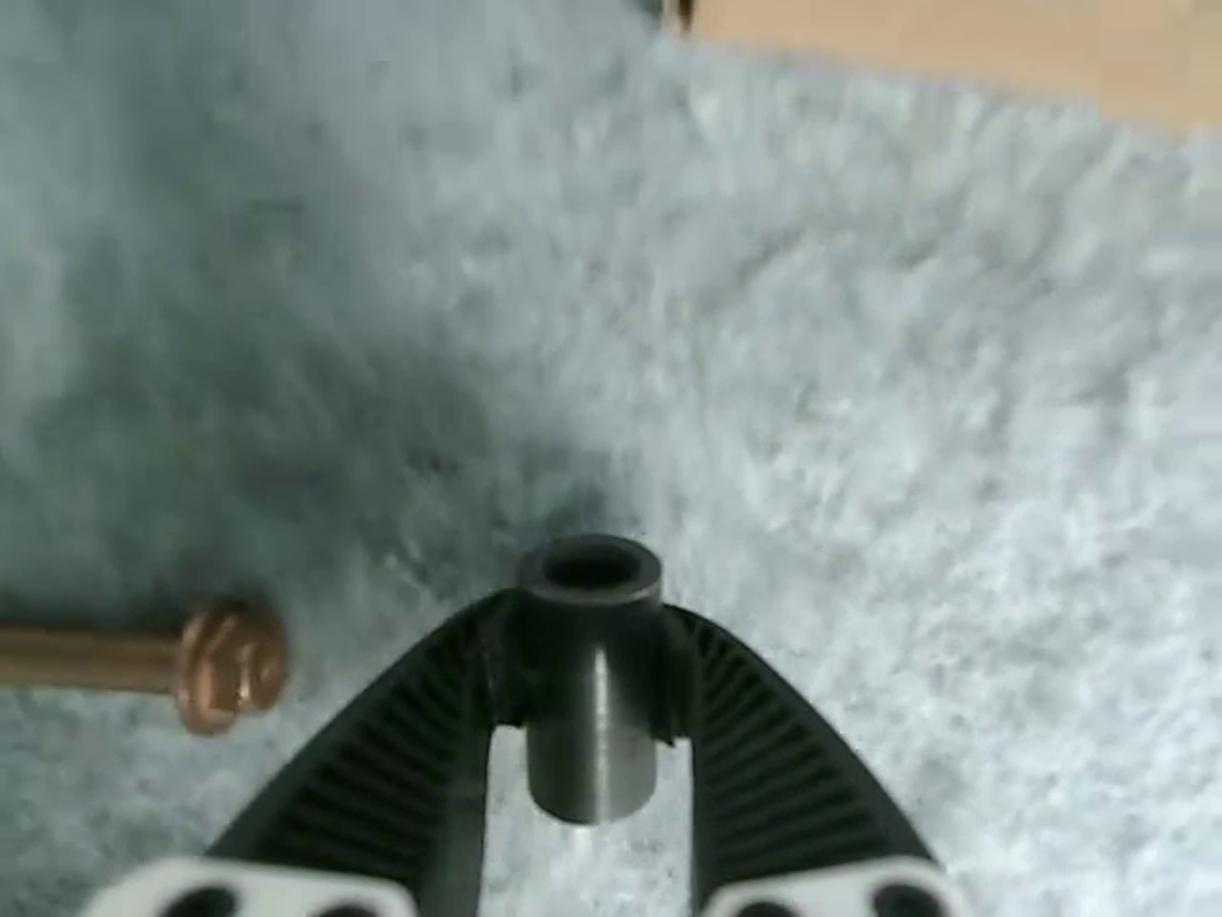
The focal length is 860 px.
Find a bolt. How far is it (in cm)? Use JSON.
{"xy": [134, 660], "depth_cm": 13.0}
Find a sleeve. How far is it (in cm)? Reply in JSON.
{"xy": [594, 747], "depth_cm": 11.5}
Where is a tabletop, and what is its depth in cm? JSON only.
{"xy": [917, 383], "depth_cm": 13.1}
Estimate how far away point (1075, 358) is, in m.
0.131
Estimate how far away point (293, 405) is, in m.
0.132
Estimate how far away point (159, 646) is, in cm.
13.1
